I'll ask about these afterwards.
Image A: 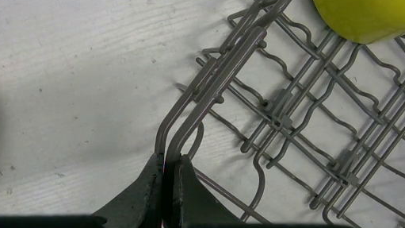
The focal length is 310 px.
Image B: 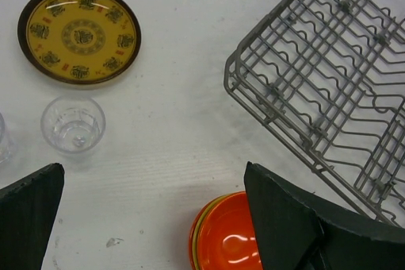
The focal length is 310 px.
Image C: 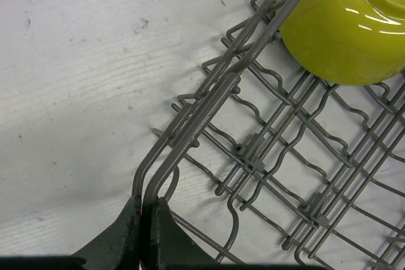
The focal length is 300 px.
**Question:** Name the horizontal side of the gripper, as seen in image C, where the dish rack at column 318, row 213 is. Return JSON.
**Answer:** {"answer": "right"}

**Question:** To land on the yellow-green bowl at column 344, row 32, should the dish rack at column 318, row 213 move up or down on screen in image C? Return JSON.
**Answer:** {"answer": "up"}

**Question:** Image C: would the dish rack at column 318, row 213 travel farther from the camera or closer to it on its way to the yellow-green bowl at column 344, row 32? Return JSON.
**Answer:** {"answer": "closer"}

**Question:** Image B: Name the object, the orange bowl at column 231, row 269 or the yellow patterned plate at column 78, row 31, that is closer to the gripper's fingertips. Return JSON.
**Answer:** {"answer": "orange bowl"}

